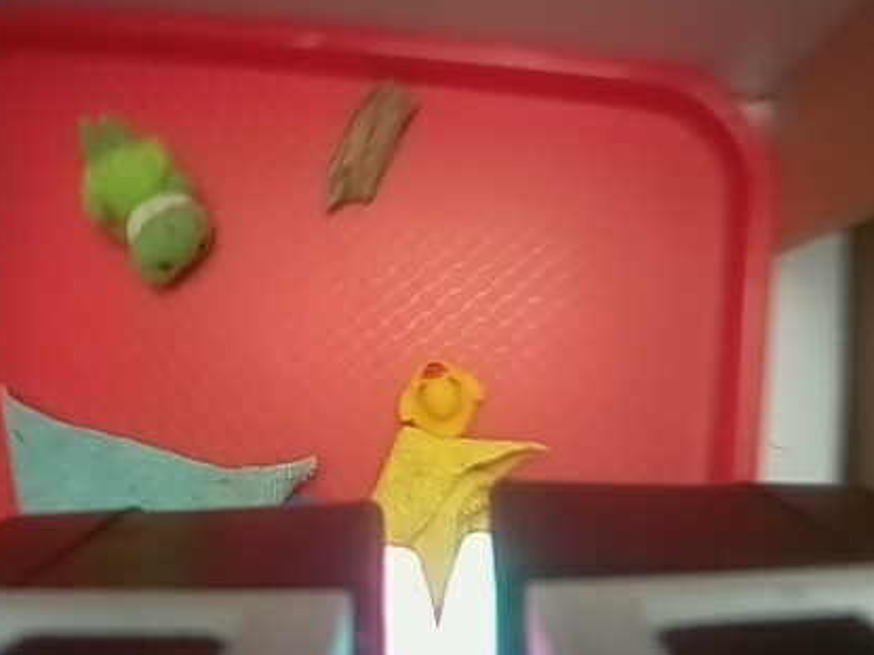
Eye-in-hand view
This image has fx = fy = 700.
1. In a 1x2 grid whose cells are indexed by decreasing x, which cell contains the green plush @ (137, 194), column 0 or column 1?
column 1
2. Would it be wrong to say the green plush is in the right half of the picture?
yes
